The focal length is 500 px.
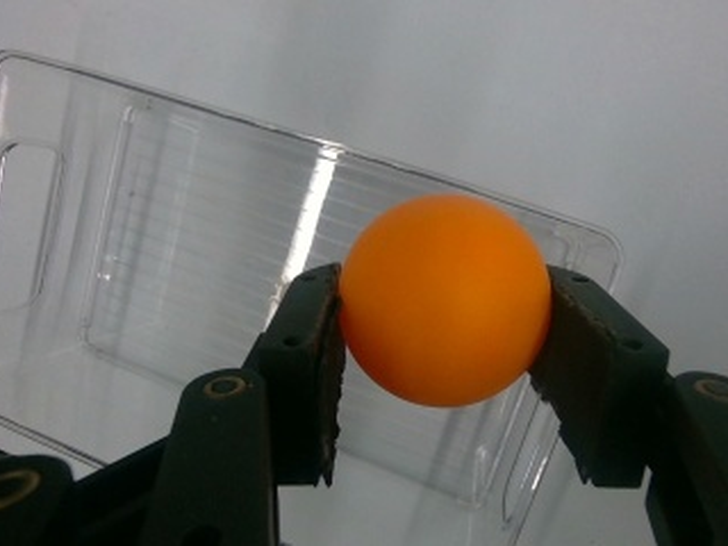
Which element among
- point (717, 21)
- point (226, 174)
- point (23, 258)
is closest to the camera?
point (717, 21)

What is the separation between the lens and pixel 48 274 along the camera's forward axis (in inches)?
12.50

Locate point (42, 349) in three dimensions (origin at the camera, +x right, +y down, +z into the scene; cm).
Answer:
(-20.4, 4.9, 32.7)

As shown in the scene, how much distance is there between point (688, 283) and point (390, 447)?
171 mm

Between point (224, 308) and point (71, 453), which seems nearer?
point (224, 308)

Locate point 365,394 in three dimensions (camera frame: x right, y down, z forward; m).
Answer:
(0.001, 0.066, 0.270)

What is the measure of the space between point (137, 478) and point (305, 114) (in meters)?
0.223

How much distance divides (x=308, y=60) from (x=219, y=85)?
52 mm

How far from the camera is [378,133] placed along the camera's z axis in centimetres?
25.1

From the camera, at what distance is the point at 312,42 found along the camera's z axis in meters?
0.254

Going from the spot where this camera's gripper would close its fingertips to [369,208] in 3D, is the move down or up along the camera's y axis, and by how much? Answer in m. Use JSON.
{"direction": "up", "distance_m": 0.041}

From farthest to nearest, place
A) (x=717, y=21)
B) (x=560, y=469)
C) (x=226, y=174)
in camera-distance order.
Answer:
(x=226, y=174)
(x=560, y=469)
(x=717, y=21)

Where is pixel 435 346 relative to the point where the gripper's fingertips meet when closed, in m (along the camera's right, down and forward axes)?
(-0.005, 0.005, -0.032)

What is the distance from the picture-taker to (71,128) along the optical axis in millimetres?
300

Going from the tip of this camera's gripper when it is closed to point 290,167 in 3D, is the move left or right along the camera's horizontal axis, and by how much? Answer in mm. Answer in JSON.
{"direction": "left", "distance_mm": 56}

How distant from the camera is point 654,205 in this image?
8.67 inches

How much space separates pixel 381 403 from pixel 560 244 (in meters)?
0.125

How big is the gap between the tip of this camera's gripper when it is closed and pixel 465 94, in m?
0.159

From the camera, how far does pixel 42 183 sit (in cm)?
31.0

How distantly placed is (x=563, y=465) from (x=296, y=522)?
0.507ft

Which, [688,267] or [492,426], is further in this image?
[492,426]

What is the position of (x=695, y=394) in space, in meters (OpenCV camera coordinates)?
(0.045, 0.016, 0.063)

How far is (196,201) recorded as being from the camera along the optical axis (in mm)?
283

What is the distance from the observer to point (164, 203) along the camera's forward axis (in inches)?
11.36

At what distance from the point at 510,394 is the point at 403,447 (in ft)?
0.214

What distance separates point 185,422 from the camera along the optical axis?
0.207 feet

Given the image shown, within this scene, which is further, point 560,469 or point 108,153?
point 108,153
